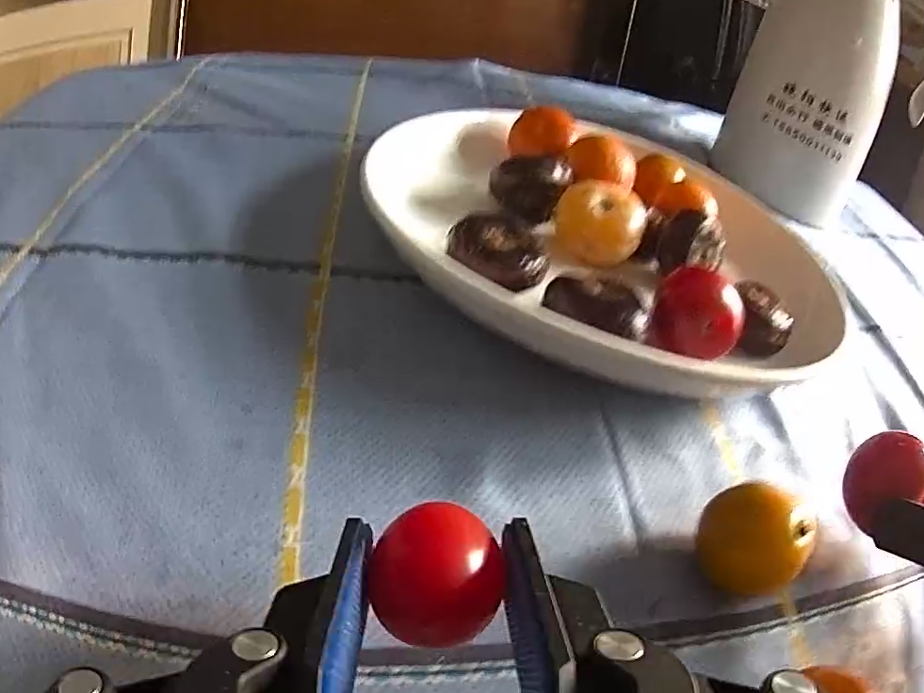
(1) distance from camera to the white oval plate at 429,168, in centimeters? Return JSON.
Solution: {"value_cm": 30.6}
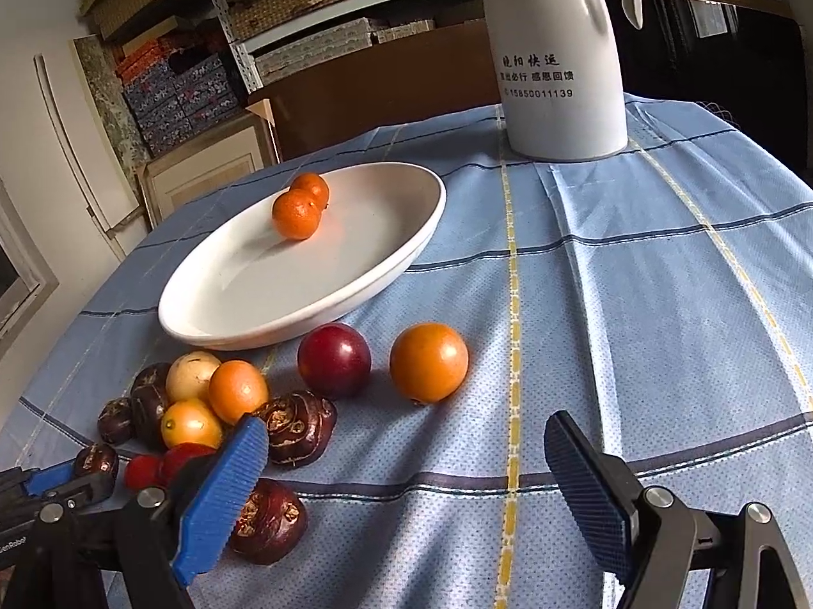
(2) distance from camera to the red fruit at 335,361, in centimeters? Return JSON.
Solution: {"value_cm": 19.3}
